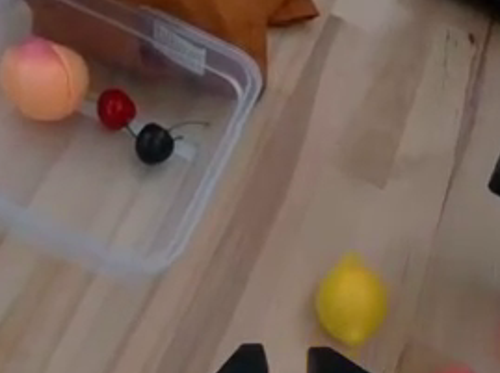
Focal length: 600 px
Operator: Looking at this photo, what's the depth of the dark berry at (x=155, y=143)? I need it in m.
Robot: I'd estimate 0.386m.
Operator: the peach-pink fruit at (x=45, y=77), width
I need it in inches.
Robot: About 2.0in across.
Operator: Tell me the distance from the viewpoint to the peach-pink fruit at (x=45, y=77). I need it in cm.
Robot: Roughly 35.5cm.
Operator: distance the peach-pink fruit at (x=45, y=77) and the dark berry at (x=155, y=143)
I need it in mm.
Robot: Best guess: 76mm.
